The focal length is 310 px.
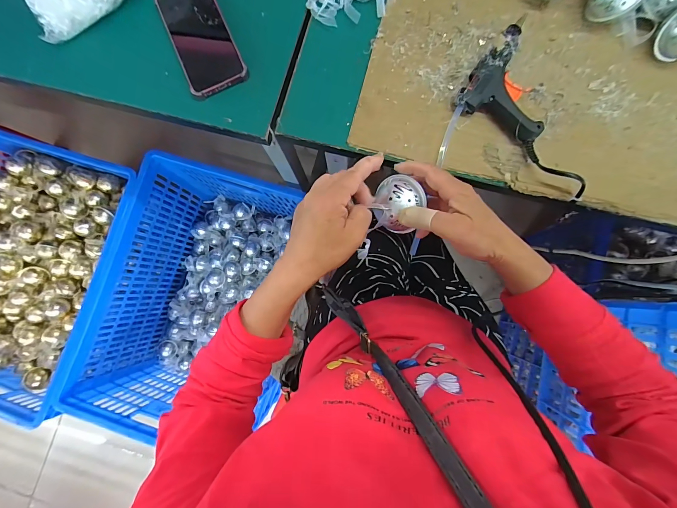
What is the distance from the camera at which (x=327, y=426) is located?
0.220 meters

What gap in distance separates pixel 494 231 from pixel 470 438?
0.564 feet

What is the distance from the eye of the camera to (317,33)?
1.403ft

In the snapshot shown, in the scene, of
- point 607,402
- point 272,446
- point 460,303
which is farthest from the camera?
point 460,303

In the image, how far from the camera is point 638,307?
493 millimetres

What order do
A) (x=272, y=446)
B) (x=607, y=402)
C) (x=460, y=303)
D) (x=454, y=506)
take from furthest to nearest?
(x=460, y=303) → (x=607, y=402) → (x=272, y=446) → (x=454, y=506)

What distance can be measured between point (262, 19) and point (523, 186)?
0.422m

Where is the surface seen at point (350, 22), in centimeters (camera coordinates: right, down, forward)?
(1.7, -31.9, 42.3)

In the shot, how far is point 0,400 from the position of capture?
0.757 meters

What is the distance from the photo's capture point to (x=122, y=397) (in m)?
0.847

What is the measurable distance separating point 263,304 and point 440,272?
0.407 m

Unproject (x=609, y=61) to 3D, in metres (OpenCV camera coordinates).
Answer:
(0.355, -0.252, 0.403)

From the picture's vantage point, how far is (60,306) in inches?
32.23

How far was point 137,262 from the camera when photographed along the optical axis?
87.8cm

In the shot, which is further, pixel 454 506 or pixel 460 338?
pixel 460 338

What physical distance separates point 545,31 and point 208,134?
1.254m

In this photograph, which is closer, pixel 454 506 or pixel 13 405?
pixel 454 506

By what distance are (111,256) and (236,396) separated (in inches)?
26.36

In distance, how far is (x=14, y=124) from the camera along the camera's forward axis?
4.471 ft

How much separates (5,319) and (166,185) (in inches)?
23.34

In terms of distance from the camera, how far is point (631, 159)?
0.385m

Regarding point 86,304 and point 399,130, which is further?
point 86,304

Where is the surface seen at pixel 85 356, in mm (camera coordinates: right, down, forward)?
(-639, 258, 776)
